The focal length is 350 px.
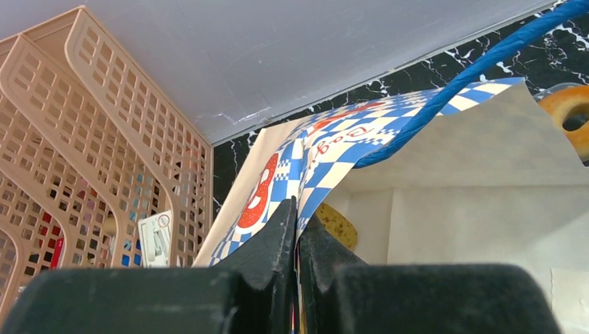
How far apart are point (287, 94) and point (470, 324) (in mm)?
549

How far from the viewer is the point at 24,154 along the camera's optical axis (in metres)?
0.430

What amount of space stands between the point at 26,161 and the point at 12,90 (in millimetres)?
122

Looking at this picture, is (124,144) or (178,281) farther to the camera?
(124,144)

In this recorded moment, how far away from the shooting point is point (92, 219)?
0.502 metres

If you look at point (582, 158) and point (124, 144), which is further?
point (124, 144)

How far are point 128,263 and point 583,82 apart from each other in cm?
61.8

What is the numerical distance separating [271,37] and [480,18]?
1.052 ft

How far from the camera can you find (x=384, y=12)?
19.04 inches

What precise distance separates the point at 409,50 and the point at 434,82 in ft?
0.239

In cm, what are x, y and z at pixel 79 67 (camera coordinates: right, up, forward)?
(-20.6, 9.6, 33.3)

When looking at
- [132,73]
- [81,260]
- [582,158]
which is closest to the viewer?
[582,158]

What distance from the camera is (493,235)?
1.089ft

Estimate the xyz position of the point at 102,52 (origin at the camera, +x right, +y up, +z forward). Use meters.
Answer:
(-0.207, 0.123, 0.373)

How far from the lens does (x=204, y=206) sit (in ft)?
1.643

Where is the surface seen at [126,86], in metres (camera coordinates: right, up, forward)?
(-0.194, 0.092, 0.399)

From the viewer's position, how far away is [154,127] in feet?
1.415

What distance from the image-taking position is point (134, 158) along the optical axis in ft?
1.657

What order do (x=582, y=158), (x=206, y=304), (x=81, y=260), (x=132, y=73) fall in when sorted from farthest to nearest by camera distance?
(x=81, y=260) > (x=132, y=73) > (x=582, y=158) > (x=206, y=304)

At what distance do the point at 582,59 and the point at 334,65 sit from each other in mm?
331

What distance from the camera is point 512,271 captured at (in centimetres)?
3.3

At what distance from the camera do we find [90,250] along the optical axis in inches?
19.04
